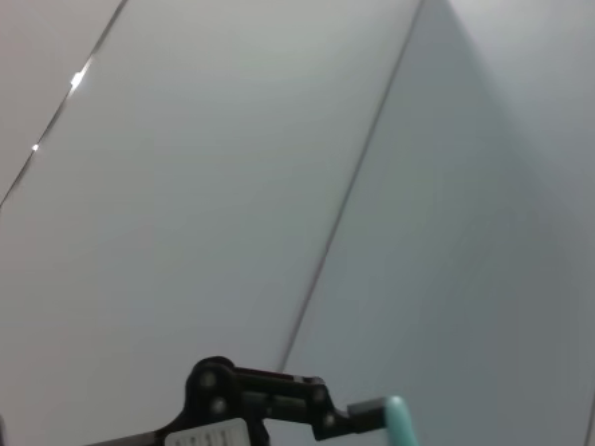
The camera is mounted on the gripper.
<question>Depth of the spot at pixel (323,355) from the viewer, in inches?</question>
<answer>Roughly 36.1 in from the viewpoint.</answer>
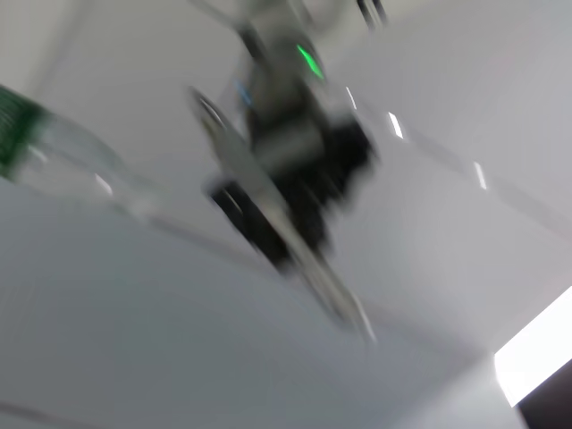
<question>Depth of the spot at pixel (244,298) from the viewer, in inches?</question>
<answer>Roughly 35.7 in from the viewpoint.</answer>
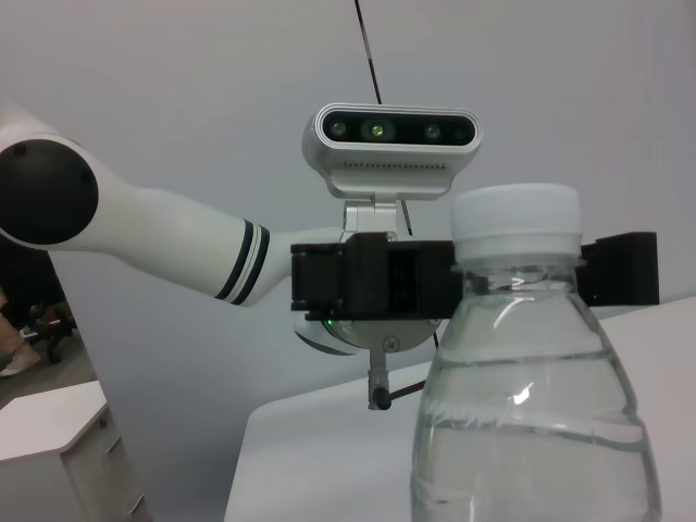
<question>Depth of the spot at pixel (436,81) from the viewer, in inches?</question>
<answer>Roughly 28.7 in from the viewpoint.</answer>
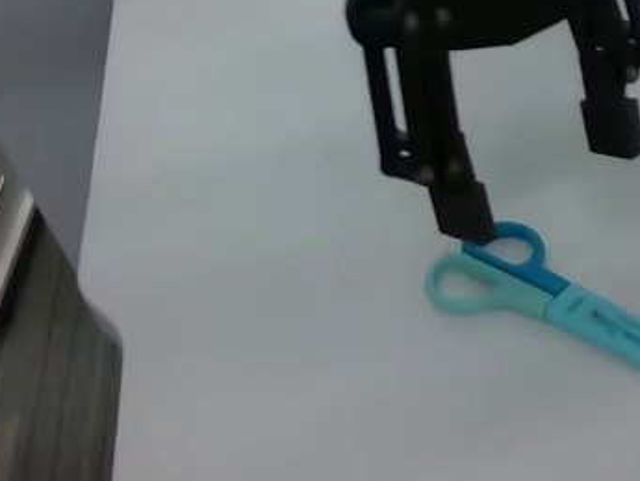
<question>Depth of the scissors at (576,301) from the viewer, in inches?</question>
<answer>Roughly 16.1 in from the viewpoint.</answer>
